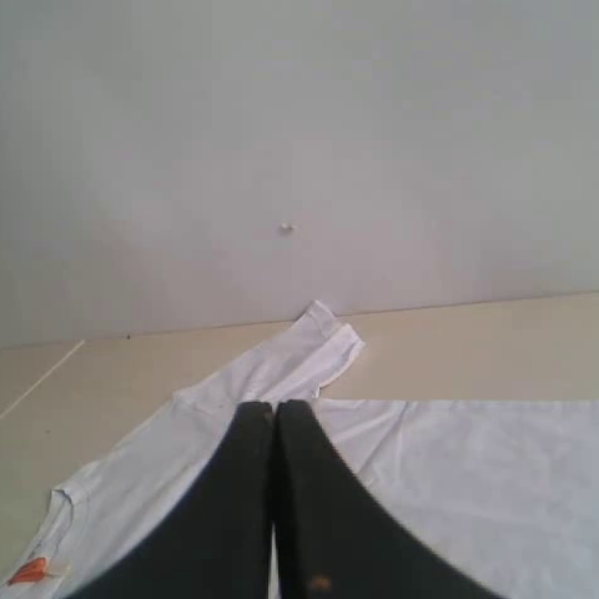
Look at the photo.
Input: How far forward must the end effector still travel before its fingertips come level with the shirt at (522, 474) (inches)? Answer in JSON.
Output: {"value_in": 10.0}
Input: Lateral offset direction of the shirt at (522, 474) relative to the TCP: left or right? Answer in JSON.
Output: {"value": "right"}
